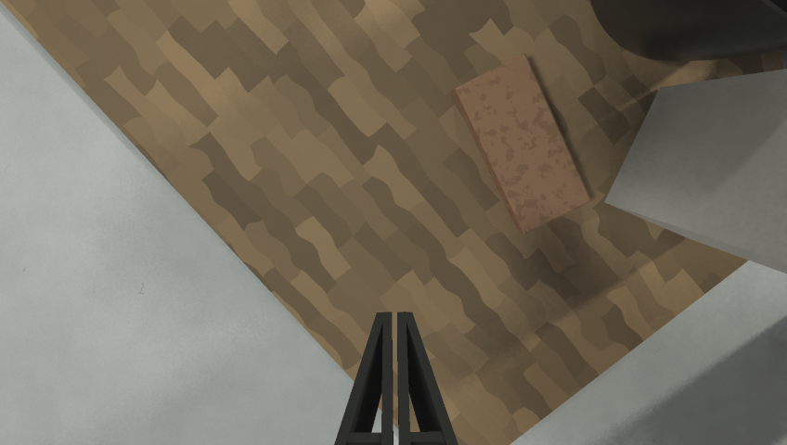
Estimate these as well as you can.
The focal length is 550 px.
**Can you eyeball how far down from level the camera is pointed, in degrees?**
approximately 80°

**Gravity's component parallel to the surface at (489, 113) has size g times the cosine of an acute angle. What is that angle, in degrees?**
approximately 90°

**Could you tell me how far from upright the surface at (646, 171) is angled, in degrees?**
approximately 0°

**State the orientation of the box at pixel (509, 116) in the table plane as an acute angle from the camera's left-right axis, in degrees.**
approximately 63°

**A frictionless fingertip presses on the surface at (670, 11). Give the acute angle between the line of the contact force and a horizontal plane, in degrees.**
approximately 1°

